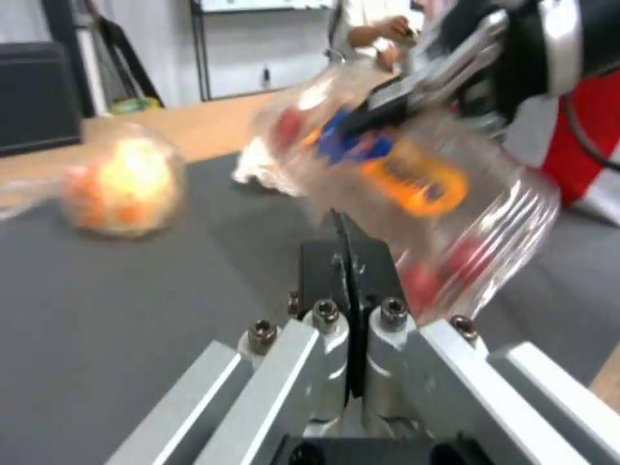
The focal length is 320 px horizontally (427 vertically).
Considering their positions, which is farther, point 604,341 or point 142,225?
point 142,225

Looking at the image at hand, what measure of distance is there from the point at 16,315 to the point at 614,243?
48.4 centimetres

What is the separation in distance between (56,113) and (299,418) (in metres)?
0.516

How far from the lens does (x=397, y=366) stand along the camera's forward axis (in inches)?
3.50

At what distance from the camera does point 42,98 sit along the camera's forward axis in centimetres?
41.4

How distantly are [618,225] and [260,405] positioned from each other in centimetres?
39.4

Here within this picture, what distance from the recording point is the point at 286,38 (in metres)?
3.035

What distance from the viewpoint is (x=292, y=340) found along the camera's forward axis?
81mm

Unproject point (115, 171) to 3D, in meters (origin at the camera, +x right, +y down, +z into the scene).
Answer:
(-0.163, -0.038, 0.263)

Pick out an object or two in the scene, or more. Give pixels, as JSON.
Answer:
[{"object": "tray", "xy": [413, 187]}]

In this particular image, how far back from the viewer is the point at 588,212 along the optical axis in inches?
12.68

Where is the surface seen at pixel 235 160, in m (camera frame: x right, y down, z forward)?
(-0.095, -0.069, 0.408)

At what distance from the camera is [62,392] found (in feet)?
0.568

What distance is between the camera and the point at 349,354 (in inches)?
3.93

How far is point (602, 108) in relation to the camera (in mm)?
284

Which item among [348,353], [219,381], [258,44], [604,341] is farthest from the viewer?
[258,44]

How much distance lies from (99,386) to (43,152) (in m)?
0.388

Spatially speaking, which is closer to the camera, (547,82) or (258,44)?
(547,82)
